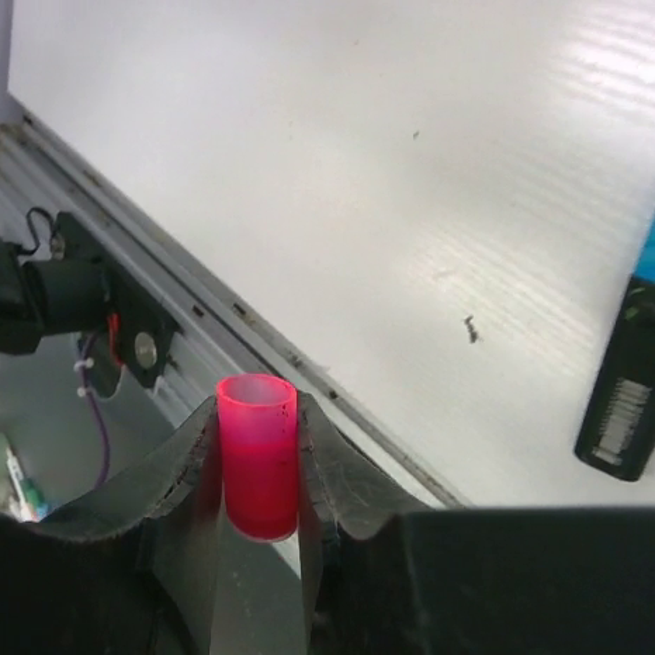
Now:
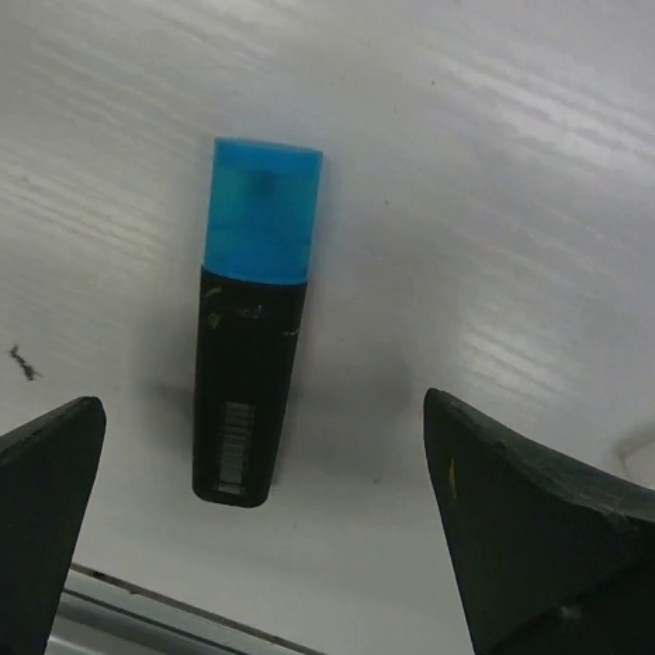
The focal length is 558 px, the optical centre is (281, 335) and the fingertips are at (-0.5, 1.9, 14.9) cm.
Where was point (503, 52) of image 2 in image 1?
out of view
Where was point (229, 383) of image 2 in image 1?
[630, 364]
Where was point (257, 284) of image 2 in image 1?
out of view
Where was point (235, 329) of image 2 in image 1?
[647, 321]
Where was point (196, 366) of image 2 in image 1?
[606, 348]
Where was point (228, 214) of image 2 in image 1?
out of view
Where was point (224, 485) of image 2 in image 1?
[601, 452]
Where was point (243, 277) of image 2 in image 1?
out of view
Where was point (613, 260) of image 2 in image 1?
out of view
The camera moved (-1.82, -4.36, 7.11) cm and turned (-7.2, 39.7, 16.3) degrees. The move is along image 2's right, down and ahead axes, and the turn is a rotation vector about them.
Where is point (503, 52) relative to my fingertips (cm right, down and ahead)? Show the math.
Match in image 1: out of view, so can't triangulate
Depth by eye ≈ 13.1 cm
Right of the camera = (x − centre x) × depth ÷ focal length = (503 − 281) × 13.1 ÷ 558 = 5.2 cm
Down from the camera = (y − centre y) × depth ÷ focal length = (52 − 335) × 13.1 ÷ 558 = -6.6 cm
Offset = (right, down, depth) − fingertips = (5.2, -6.6, 13.1) − (-0.5, 1.9, 14.9) = (5.7, -8.5, -1.8) cm
Between the fingers? no
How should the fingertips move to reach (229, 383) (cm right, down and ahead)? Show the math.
Match in image 1: (630, 364)
Lens distortion: small
Without the rotation = (630, 364) rotated by (7.2, -39.7, -16.3) degrees = (196, 259)
Parallax in y = 259 − 383 = -124 px
Pixels from centre = 259 − 335 = -76 px
Depth = (focal length × move down − pixels from centre × move ahead) ÷ parallax = (558 × (-4.36) − (-76) × 7.11) ÷ (-124) = (-2432.88 − (-540.36)) ÷ (-124) = -1892.52 ÷ (-124) = 15.3 cm
Right of the camera = (x − centre x) × depth ÷ focal length = (229 − 281) × 15.3 ÷ 558 = -1.4 cm
Down from the camera = (y − centre y) × depth ÷ focal length = (383 − 335) × 15.3 ÷ 558 = 1.3 cm
Offset = (right, down, depth) − fingertips = (-1.4, 1.3, 15.3) − (-0.5, 1.9, 14.9) = (-0.9, -0.6, 0.4) cm
Between the fingers? maybe
